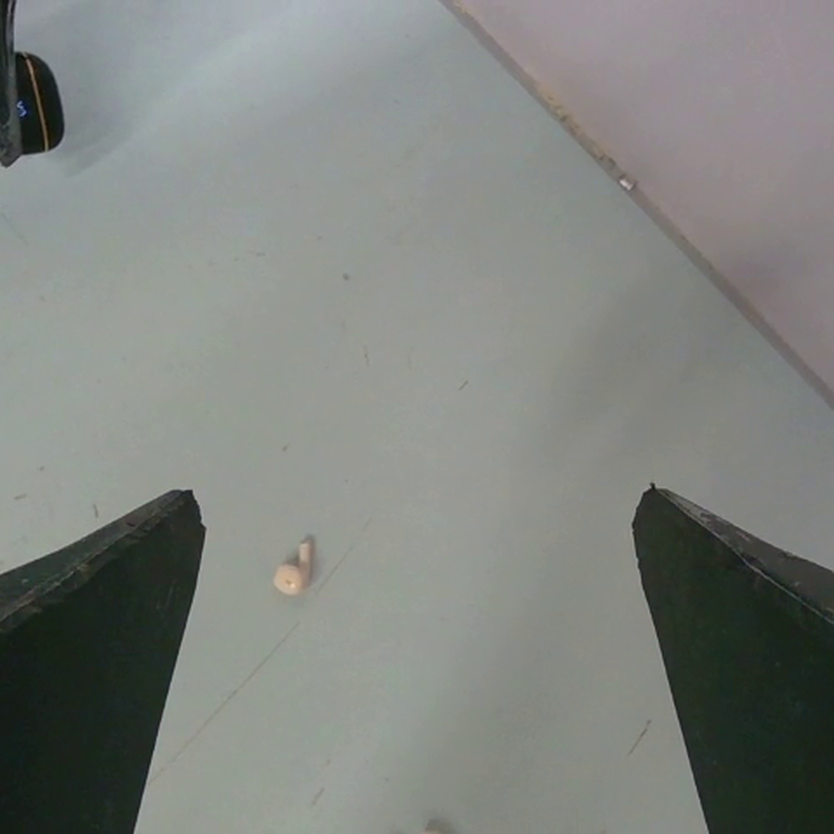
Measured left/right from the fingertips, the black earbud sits 21.4 cm left.
